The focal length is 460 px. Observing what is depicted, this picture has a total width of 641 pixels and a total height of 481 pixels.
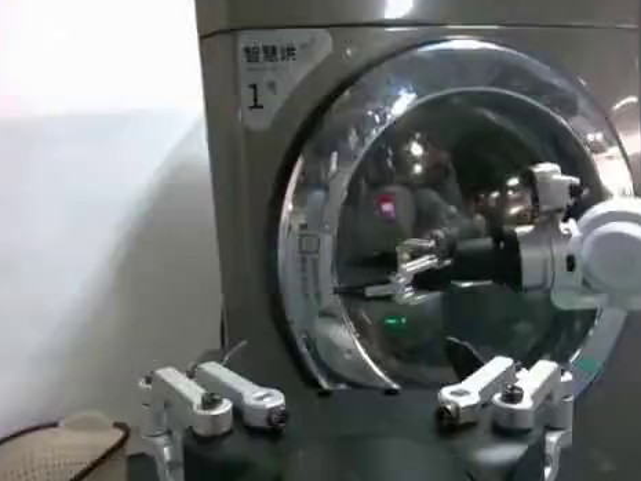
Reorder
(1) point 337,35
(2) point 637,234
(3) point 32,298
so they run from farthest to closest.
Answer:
(3) point 32,298, (1) point 337,35, (2) point 637,234

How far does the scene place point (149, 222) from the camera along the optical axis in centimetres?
120.3

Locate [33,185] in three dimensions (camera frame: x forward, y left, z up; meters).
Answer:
(1.130, 0.705, 0.136)

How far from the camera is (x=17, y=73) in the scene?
43.79 inches

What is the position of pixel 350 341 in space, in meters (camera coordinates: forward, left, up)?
(0.573, -0.038, -0.127)

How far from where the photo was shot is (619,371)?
0.709 m

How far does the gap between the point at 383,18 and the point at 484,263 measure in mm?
339

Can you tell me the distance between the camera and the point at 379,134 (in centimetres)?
58.9

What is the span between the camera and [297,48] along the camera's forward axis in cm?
57.2

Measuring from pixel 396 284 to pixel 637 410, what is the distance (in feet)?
1.833

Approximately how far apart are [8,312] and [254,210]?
898 millimetres

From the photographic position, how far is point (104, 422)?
0.949 meters

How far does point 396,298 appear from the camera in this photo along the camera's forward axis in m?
0.468

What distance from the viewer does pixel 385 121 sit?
0.586m

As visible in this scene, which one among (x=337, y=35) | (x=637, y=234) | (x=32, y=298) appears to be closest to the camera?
(x=637, y=234)

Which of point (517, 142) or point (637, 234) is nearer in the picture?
point (637, 234)

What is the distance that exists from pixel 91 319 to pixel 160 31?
2.520ft

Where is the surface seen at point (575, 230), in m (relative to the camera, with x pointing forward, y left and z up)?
(0.452, -0.258, 0.010)

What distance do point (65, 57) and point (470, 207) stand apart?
41.80 inches

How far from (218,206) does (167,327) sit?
0.718 m

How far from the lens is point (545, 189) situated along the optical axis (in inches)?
17.69

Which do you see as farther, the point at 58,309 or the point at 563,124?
the point at 58,309

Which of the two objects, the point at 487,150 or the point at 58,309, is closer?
the point at 487,150
